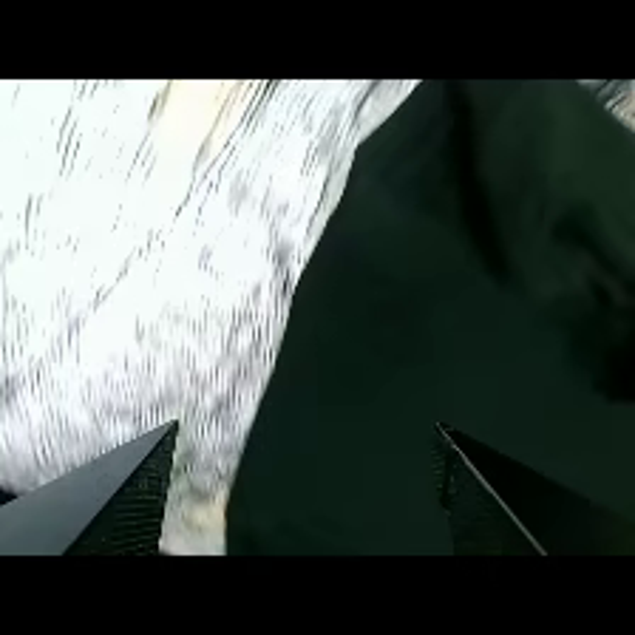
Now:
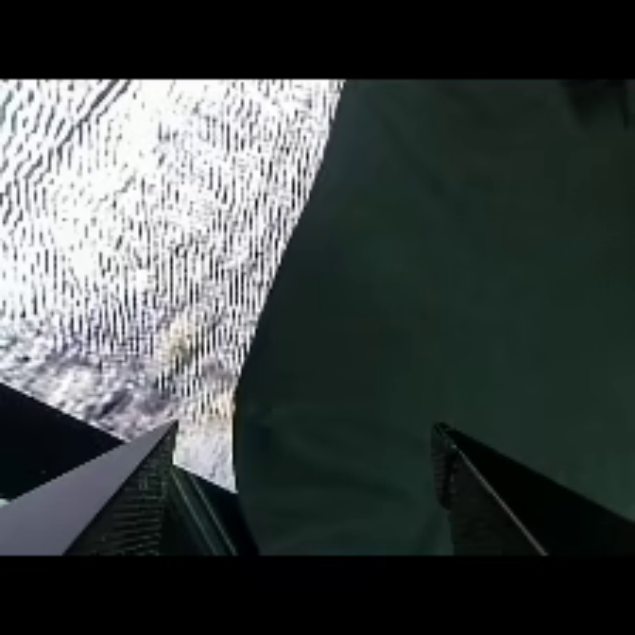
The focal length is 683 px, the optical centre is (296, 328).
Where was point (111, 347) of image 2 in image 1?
hidden
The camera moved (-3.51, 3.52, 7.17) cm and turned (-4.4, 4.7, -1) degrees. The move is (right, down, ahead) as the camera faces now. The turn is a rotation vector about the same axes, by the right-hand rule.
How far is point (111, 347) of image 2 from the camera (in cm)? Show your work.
In image 1: hidden, so can't triangulate
Depth ≈ 22.0 cm
